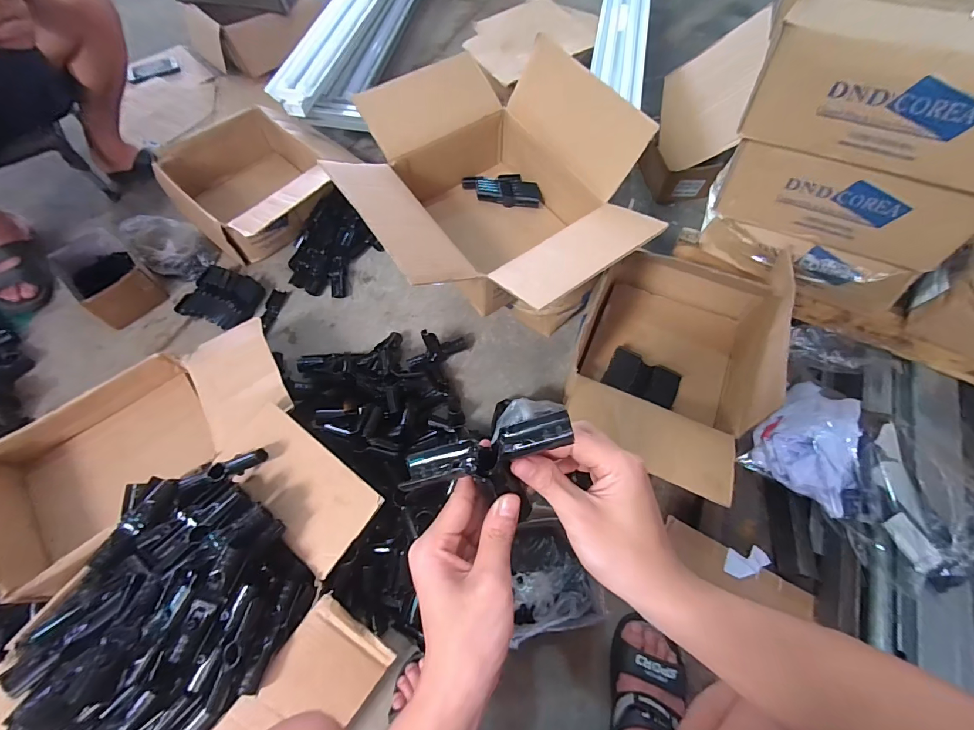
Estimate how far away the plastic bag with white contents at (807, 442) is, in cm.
71.9
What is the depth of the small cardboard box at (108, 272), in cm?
97.9
